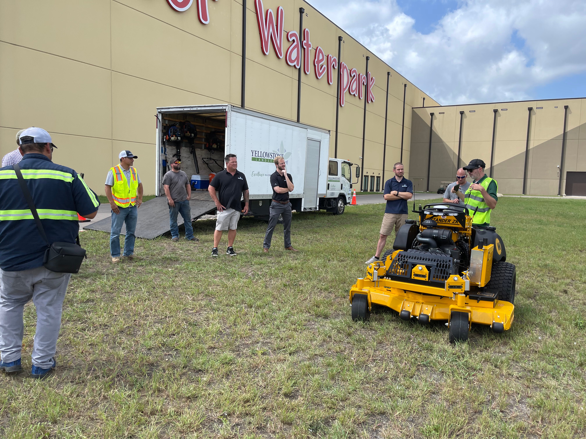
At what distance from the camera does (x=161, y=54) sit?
17.6 metres

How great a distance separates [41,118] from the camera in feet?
46.2

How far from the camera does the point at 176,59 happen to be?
18.1 metres

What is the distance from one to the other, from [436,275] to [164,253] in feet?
17.2

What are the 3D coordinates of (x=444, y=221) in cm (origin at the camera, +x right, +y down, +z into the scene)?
(176, 2, 463)

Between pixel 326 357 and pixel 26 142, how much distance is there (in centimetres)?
293

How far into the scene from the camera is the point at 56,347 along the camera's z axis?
11.5 feet

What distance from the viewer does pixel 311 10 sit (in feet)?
89.4

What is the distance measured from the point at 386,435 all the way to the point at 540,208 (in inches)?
890

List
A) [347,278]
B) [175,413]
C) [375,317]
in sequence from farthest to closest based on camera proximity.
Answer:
[347,278] → [375,317] → [175,413]

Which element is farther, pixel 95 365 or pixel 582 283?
pixel 582 283

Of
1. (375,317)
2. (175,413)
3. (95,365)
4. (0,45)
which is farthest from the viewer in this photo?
(0,45)

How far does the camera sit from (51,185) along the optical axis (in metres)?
2.89

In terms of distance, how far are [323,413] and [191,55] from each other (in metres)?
19.0

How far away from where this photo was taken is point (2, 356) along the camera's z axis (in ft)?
9.73

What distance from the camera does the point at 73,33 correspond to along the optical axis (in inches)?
570

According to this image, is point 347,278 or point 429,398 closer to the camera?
point 429,398

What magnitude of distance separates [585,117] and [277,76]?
32.9 meters

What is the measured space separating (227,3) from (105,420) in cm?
2146

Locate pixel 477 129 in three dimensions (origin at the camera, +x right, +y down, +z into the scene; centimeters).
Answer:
(1998, -979, 4312)

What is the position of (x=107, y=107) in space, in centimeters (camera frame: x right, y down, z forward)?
(-746, -448, 1597)

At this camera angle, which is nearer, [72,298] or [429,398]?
[429,398]

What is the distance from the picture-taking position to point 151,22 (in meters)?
16.9
